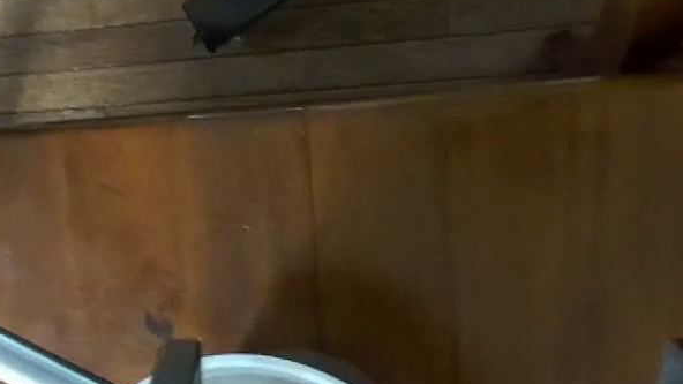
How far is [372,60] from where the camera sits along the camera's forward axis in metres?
1.26

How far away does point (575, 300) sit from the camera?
0.44 meters

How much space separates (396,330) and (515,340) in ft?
0.20

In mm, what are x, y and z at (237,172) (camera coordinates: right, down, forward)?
(-58, -11, 463)

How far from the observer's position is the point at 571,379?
447mm

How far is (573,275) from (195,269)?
0.20 meters

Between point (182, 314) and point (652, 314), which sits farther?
point (182, 314)

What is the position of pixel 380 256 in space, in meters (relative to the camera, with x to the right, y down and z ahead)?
(0.020, 0.035, 0.456)

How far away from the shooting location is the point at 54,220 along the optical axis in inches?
19.10

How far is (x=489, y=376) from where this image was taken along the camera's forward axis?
454 millimetres

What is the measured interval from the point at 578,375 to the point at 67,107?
110.6 centimetres

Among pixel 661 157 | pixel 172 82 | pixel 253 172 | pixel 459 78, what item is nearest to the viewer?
pixel 661 157

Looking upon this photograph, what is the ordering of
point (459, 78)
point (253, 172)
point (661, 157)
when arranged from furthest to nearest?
point (459, 78) → point (253, 172) → point (661, 157)

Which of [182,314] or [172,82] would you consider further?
[172,82]

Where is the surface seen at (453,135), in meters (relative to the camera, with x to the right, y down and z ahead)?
(0.056, -0.028, 0.441)

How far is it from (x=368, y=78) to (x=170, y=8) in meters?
0.32

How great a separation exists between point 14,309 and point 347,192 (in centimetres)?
21.9

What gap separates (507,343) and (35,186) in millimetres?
281

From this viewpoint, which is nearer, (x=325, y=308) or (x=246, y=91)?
(x=325, y=308)

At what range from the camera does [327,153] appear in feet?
1.49

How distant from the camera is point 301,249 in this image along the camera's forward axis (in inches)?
18.20

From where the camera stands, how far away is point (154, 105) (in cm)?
133.4

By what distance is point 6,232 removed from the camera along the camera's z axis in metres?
0.49
